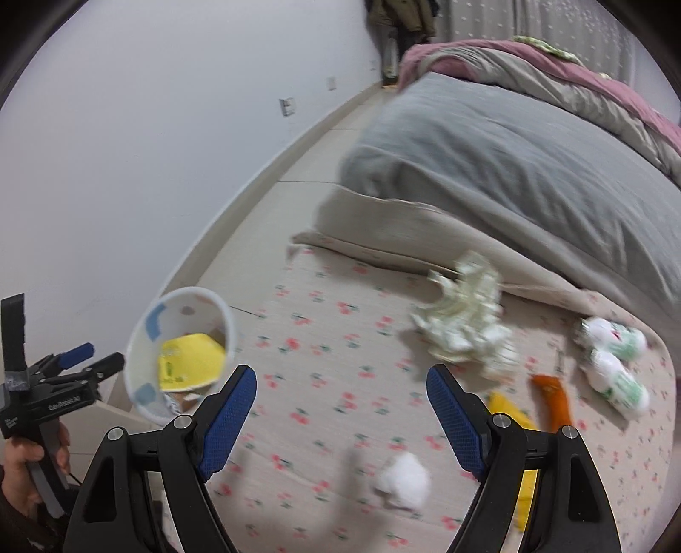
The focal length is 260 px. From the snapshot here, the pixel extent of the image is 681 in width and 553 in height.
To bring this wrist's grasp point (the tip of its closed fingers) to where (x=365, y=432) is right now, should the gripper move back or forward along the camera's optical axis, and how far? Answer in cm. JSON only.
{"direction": "forward", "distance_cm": 6.4}

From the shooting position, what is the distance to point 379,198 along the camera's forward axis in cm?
21.4

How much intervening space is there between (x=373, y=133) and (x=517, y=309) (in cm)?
22.9

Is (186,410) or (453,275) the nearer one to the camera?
(453,275)

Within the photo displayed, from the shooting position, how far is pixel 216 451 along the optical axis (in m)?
0.07

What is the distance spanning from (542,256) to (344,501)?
27.6cm

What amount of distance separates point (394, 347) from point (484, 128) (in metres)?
0.24

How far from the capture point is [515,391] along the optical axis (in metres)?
0.19

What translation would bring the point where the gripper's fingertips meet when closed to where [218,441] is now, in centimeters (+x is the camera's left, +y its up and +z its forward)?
(4.1, -1.0, -5.9)

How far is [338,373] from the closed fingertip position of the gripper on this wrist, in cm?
9.9

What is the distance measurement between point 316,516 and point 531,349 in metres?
0.24

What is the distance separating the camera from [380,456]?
181 millimetres

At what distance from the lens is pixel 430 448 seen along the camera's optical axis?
0.582ft

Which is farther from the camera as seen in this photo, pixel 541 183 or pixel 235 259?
pixel 235 259

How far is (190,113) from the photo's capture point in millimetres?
532

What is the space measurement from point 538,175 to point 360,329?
0.23m

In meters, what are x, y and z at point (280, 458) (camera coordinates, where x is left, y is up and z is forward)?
(0.051, -0.134, 0.188)

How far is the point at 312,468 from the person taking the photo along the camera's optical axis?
0.596ft

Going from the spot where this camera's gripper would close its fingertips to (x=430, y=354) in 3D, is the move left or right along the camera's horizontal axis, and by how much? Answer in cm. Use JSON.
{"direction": "right", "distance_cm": 7.8}

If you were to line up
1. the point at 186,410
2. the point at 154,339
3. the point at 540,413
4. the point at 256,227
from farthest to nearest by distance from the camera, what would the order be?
the point at 256,227
the point at 154,339
the point at 186,410
the point at 540,413

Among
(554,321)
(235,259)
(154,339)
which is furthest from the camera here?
(235,259)

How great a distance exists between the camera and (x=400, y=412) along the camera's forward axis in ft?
0.65

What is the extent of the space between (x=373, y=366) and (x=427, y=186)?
16.2cm

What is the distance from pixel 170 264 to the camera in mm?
657

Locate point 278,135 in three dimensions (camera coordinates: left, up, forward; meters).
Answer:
(0.268, 0.695, 0.930)

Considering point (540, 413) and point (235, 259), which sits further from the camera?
point (235, 259)

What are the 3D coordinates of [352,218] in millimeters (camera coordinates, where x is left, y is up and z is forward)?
(-10, 77, 240)
